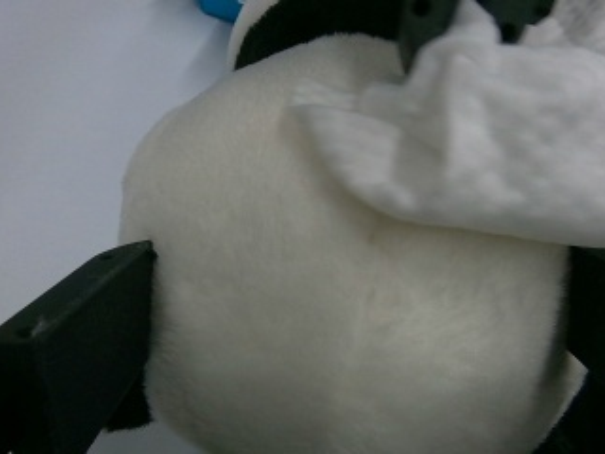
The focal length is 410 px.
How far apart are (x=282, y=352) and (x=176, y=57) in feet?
0.87

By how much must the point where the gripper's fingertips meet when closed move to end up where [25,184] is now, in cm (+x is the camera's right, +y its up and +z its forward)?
(-15.5, 2.9, 10.0)

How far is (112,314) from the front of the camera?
0.07 meters

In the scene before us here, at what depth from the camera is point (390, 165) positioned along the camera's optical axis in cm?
6.8

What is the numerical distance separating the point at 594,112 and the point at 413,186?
0.091 ft

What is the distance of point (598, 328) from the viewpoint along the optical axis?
7.1cm

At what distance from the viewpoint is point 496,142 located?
0.06 m

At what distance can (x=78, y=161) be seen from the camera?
22.4cm

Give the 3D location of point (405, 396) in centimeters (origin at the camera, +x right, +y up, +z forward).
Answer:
(1.8, -3.0, 7.2)

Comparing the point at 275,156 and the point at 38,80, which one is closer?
the point at 275,156

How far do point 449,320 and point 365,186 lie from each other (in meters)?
0.03

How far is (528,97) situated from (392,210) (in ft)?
0.09

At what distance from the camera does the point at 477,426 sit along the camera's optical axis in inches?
2.91

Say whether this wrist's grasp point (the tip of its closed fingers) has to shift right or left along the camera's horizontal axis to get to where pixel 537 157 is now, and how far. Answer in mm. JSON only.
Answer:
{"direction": "right", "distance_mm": 20}

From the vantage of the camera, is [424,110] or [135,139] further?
[135,139]

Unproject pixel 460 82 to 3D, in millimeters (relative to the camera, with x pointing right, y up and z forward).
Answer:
(25, 23, 63)

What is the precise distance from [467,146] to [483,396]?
0.149 ft

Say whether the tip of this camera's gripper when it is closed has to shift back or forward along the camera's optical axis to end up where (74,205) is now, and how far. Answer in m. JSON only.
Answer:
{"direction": "forward", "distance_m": 0.095}

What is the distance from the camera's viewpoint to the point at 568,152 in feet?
0.19

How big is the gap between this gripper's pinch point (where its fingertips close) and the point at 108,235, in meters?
0.14

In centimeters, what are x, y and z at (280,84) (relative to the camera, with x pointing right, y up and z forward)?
(-0.4, 2.9, 8.3)

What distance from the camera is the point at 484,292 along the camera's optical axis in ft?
0.24

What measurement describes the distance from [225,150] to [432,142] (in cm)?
4.0

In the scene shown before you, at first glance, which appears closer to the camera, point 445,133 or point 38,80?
point 445,133

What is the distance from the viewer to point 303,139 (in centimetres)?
7.6
